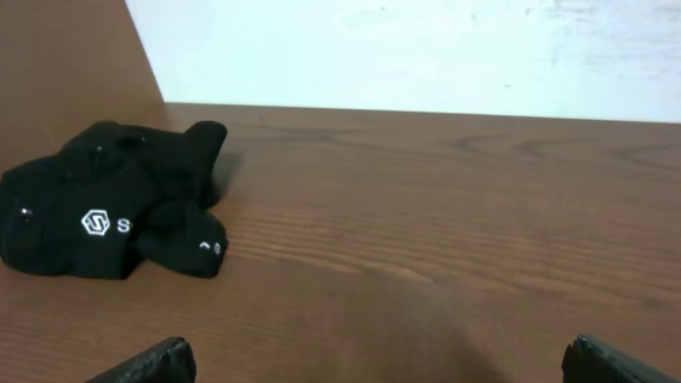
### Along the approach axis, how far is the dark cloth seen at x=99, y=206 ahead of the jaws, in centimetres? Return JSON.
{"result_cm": 24.1}

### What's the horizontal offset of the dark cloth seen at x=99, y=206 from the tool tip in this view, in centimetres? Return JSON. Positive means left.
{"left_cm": 24.7}

